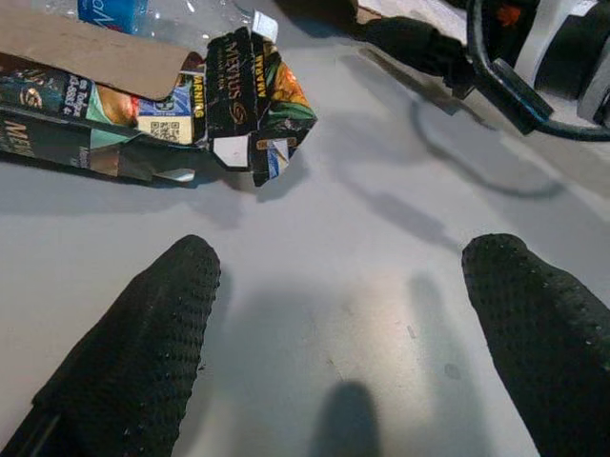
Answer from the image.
**Question:** Which of these is closer to the viewer: the point at (266, 91) or the point at (138, 332)?
**Answer:** point at (138, 332)

**Question:** Measure how much further back the point at (239, 19) is relative to the point at (573, 358). In millimetres, please.
**Answer:** 133

**Question:** What is the distance between the camera and the point at (117, 423), in millimetres?
**Answer:** 56

**Question:** Give the depth of the point at (393, 359) relative to the camera. In millimetres, please.
**Answer:** 127

**Question:** Distance of the point at (239, 19) relative to the point at (138, 332), in millimetres?
**Answer:** 181

**Question:** how about the point at (57, 65), is it farther than 300 mm from the camera
**Answer:** no

